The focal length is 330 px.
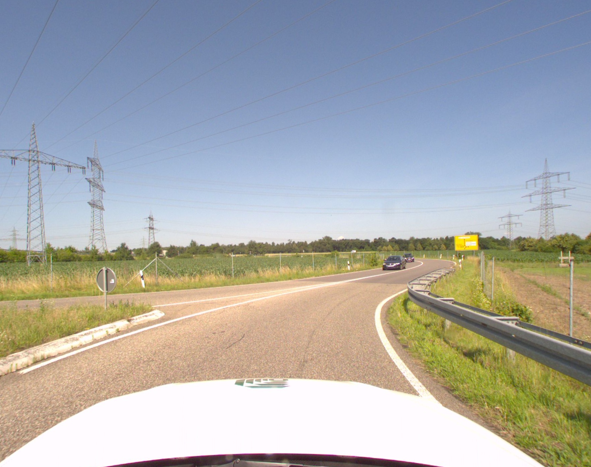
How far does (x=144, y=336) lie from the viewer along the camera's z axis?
5961 millimetres

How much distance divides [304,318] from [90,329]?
4.75m

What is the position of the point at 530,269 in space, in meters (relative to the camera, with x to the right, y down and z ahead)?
(31.30, 4.95, 48.19)

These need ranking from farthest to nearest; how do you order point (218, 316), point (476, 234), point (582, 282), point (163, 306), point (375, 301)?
point (476, 234) → point (582, 282) → point (375, 301) → point (163, 306) → point (218, 316)

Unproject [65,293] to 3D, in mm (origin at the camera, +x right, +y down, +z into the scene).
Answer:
(-10081, 2574, 13075)

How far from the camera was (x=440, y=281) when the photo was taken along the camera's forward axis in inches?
611

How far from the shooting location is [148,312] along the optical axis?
307 inches

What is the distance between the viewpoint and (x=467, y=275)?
963 inches

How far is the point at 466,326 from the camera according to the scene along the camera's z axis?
512 cm

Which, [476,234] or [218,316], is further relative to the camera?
[476,234]

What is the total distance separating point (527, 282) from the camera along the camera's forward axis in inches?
1148

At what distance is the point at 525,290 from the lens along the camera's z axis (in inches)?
908

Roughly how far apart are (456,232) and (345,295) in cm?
5533

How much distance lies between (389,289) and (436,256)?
6784cm

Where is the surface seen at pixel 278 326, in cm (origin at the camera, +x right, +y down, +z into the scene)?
(-41, 203, 708)

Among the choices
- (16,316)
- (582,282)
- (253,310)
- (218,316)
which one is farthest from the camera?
(582,282)

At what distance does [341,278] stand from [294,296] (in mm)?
9995

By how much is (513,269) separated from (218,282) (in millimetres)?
44289

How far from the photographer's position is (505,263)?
56.0 m

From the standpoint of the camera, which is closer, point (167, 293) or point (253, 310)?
point (253, 310)

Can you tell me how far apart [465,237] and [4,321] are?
217ft

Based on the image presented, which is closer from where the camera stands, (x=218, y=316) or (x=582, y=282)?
(x=218, y=316)

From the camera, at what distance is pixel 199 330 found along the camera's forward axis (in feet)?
21.4
